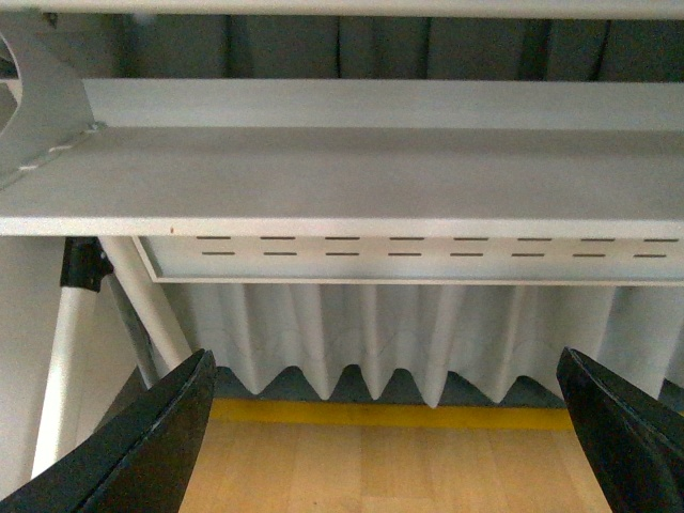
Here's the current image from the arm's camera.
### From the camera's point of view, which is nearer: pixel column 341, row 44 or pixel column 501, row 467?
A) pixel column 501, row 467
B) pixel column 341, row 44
B) pixel column 341, row 44

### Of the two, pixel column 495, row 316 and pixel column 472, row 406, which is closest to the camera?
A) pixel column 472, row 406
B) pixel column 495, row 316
B) pixel column 495, row 316

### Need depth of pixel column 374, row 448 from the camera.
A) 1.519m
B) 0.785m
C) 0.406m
B) 0.785m

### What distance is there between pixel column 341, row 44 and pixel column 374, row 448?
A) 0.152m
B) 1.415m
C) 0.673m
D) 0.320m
C) 0.673m

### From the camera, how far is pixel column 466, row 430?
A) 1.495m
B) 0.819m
B) 0.819m

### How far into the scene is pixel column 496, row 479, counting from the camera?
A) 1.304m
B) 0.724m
B) 0.724m

